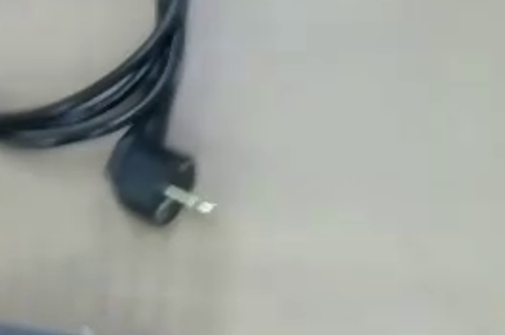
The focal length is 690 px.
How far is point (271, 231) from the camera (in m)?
0.34
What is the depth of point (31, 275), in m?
0.34
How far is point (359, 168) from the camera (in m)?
0.34
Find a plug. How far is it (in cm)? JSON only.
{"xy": [153, 177], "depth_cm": 31.1}
